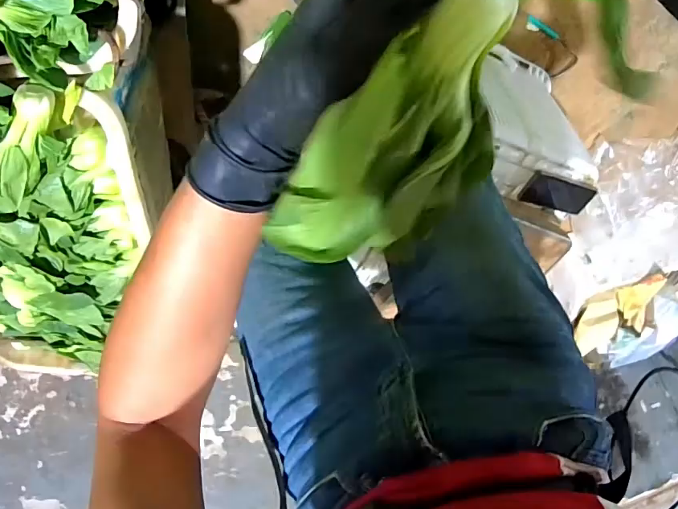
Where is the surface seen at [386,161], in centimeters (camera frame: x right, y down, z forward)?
(2.1, -4.1, 21.6)

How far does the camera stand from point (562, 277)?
4.968 ft

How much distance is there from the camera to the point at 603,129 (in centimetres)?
121.5

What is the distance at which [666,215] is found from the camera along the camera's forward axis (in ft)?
4.478

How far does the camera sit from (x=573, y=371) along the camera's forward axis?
0.429 metres

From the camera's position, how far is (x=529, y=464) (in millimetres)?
341

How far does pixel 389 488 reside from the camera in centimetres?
35.6

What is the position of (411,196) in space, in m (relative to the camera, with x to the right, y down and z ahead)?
(0.035, -0.028, 0.236)

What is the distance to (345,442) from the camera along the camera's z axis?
16.30 inches

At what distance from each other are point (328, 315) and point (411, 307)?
0.088 m

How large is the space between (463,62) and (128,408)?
26.1 cm

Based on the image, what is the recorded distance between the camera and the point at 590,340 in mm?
1540

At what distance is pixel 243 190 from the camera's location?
0.237 m

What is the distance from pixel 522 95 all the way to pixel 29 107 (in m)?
0.850

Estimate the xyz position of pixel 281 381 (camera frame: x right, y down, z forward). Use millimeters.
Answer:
(-62, 137, 517)
